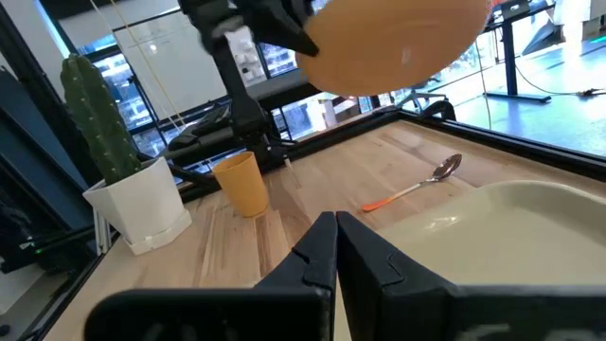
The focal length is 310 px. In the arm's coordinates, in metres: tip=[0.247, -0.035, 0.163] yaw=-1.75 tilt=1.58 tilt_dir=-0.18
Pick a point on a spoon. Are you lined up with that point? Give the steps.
Spoon: pixel (413, 188)
Where the gripper would land, going straight down: below the picture
Gap right in the picture ≈ 0.101 m
Gap up in the picture ≈ 0.335 m
Picture right, in the arm's axes = (cos(yaw), sin(yaw)) = (cos(-1.75), sin(-1.75)) = (-0.178, -0.984)
Picture up, in the arm's axes = (-sin(yaw), cos(yaw)) = (0.984, -0.178)
Move = gap right × picture right + gap up × picture up = 0.101 × (-0.178, -0.984) + 0.335 × (0.984, -0.178) = (0.312, -0.159) m
Target = tip + move = (0.247, -0.035) + (0.312, -0.159) = (0.559, -0.194) m
Distance to move = √(0.312² + (-0.159)²) = 0.350 m
Lined up (within 0.02 m)? 0.350 ≥ 0.02, so no
